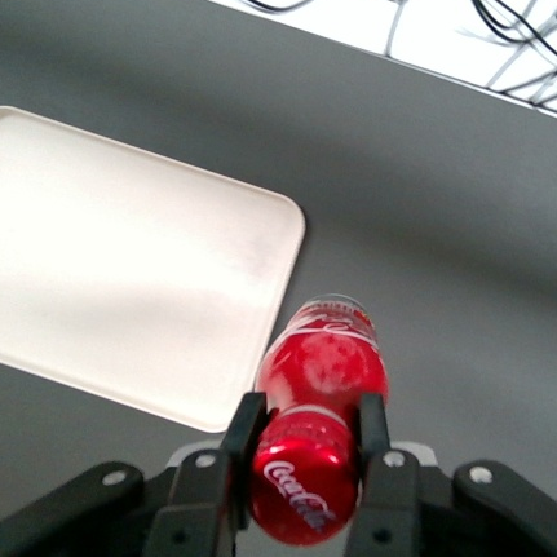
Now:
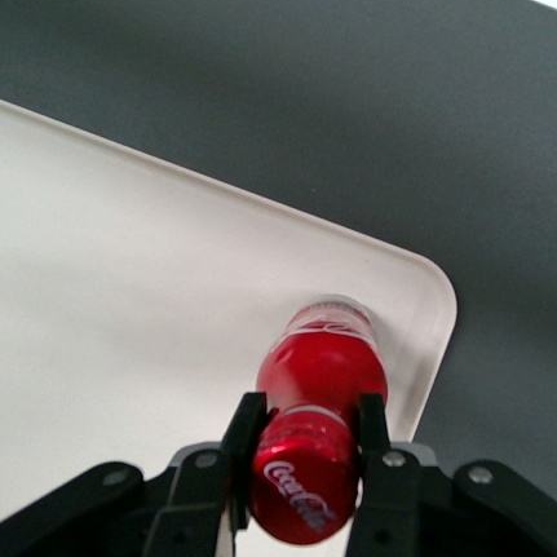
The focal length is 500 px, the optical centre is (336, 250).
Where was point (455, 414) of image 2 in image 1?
[308, 287]
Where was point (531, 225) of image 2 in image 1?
[349, 176]
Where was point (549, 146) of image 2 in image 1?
[359, 130]
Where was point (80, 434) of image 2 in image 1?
[92, 308]
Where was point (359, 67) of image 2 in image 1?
[246, 88]
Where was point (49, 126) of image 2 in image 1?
[66, 129]
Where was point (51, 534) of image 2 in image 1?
on the gripper
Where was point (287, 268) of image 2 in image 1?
[208, 207]
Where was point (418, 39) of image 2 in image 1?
[280, 70]
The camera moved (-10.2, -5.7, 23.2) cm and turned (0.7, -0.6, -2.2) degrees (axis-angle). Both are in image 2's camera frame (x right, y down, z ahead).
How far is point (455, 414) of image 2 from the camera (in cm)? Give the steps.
Match in image 1: (308, 287)
Lens distortion: small
Without the rotation = (308, 287) rotated by (-0.7, 0.6, 2.2) degrees = (312, 292)
Shift in x = 312 - 455 = -143 px
Pixels from centre = 312 - 336 = -24 px
Depth = (focal length * move right - pixels from centre * move ahead) / shift = (500 * (-10.2) - (-24) * 23.2) / (-143) = (-5100 - (-556.8)) / (-143) = -4543.2 / (-143) = 31.8 cm
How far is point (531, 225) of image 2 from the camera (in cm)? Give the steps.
Match in image 1: (349, 176)
Lens distortion: small
Without the rotation = (349, 176) rotated by (-0.7, 0.6, 2.2) degrees = (357, 183)
Shift in x = 357 - 531 = -174 px
Pixels from centre = 357 - 336 = 21 px
Depth = (focal length * move right - pixels from centre * move ahead) / shift = (500 * (-10.2) - 21 * 23.2) / (-174) = (-5100 - 487.2) / (-174) = -5587.2 / (-174) = 32.1 cm
